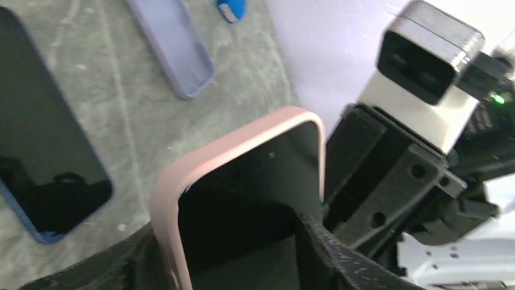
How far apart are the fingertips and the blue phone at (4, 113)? Distance is 174 millimeters.
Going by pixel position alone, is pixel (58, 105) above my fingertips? Yes.
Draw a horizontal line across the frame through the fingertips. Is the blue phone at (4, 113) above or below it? In the frame, the blue phone at (4, 113) is above the fingertips.
